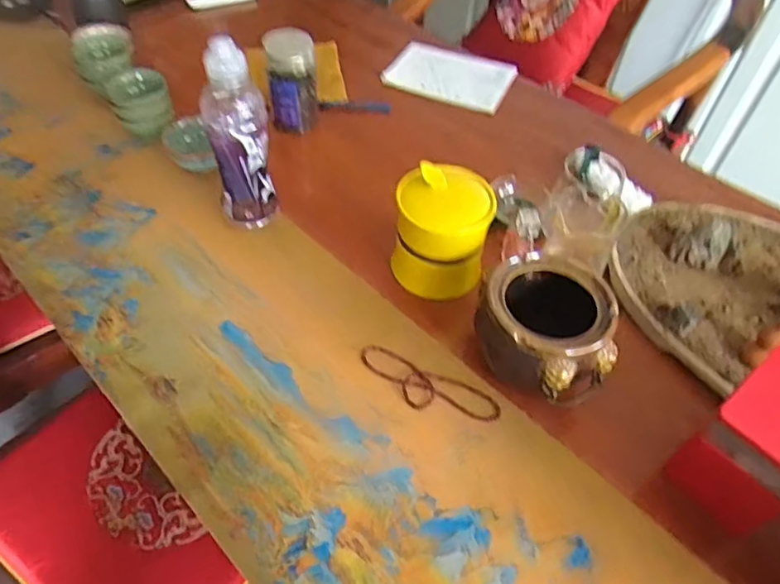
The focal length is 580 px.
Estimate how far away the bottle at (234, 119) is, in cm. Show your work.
Endpoints: (214, 35), (262, 226)
Actual span ≈ 22.9 cm
Span in pixels = √((262 - 214)² + (226 - 35)²) = 197 px
Distance from the camera = focal length × actual span / span in pixels = 580 × 22.9 / 197 = 67.4 cm
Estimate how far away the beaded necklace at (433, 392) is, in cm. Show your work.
Endpoints: (360, 356), (499, 418)
Actual span ≈ 16.0 cm
Span in pixels = √((499 - 360)² + (418 - 356)²) = 152 px
Distance from the camera = focal length × actual span / span in pixels = 580 × 16.0 / 152 = 61.1 cm
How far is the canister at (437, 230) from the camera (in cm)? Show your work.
Endpoints: (443, 163), (443, 300)
Actual span ≈ 15.9 cm
Span in pixels = 300 - 163 = 137 px
Distance from the camera = focal length × actual span / span in pixels = 580 × 15.9 / 137 = 67.3 cm
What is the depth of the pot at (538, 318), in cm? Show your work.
Endpoints: (552, 255), (553, 403)
Actual span ≈ 15.1 cm
Span in pixels = √((553 - 552)² + (403 - 255)²) = 148 px
Distance from the camera = focal length × actual span / span in pixels = 580 × 15.1 / 148 = 59.2 cm
